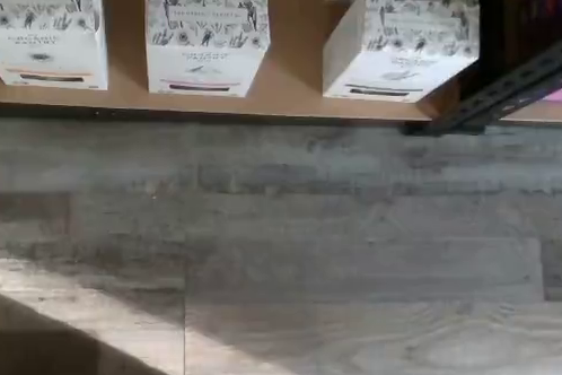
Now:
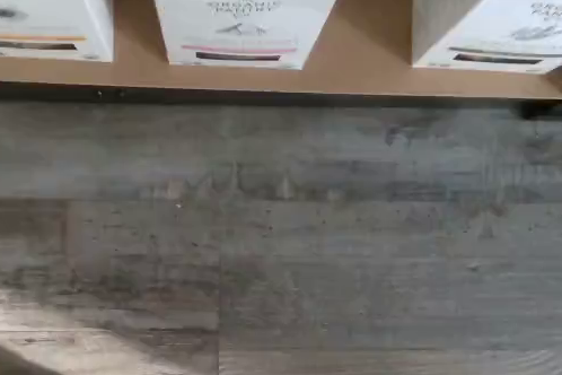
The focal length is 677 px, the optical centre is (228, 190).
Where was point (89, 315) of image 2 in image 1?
[87, 279]
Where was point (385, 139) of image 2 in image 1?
[306, 148]
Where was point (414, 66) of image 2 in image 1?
[324, 95]
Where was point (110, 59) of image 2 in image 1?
[105, 88]
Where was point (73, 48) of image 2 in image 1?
[81, 80]
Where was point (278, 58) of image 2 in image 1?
[228, 89]
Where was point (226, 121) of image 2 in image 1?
[189, 135]
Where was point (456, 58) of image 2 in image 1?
[351, 91]
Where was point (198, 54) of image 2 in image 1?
[171, 86]
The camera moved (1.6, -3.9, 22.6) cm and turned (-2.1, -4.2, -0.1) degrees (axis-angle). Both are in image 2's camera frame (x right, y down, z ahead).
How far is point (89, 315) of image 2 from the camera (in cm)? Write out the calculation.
Same point in image 1: (87, 279)
Lens distortion: small
With the camera's turn undone = (87, 279) rotated by (2.1, 4.2, 0.1) degrees = (138, 253)
Disparity in y = 253 − 315 = -62 px
Pixels from centre = 253 − 190 = 63 px
Depth = (focal length × move down − pixels from centre × move ahead) ÷ disparity = (677 × (-3.9) − 63 × 22.6) ÷ (-62) = (-2640.3 − 1423.8) ÷ (-62) = -4064.1 ÷ (-62) = 65.5 cm
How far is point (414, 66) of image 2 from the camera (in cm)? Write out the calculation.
Same point in image 1: (324, 95)
Lens distortion: small
With the camera's turn undone = (324, 95) rotated by (2.1, 4.2, 0.1) degrees = (376, 68)
Disparity in x = 376 − 414 = -38 px
Pixels from centre = 376 − 228 = 148 px
Depth = (focal length × move right − pixels from centre × move ahead) ÷ disparity = (677 × 1.6 − 148 × 22.6) ÷ (-38) = (1083.2 − 3344.8) ÷ (-38) = -2261.6 ÷ (-38) = 59.5 cm
